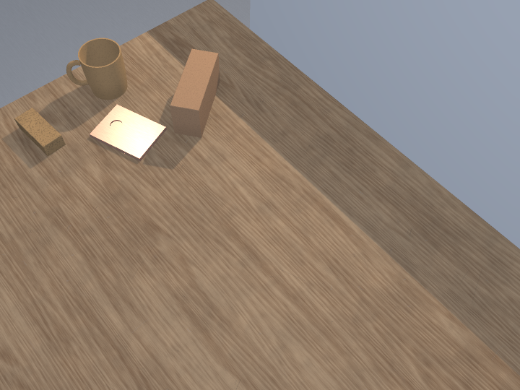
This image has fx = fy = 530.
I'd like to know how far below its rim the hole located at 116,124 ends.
0.3 centimeters.
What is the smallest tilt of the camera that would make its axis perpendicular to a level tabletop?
32 deg.
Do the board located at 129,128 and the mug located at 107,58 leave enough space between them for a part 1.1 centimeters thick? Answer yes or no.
Yes.
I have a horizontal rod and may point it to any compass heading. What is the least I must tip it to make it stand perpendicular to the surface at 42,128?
90 deg.
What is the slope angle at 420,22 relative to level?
90 deg.
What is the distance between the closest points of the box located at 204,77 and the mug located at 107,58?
12.4 centimeters.
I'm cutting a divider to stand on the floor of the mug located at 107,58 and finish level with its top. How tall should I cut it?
8.6 centimeters.
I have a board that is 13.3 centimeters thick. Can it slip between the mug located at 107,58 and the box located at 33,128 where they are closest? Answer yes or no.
No.
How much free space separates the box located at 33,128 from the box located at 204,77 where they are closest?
20.8 centimeters.
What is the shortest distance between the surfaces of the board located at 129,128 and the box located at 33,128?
4.7 centimeters.
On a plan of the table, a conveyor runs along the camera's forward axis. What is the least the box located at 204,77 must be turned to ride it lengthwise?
9 deg.
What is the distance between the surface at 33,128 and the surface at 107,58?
20.9 centimeters.
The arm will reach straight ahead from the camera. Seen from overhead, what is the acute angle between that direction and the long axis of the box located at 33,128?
49 deg.
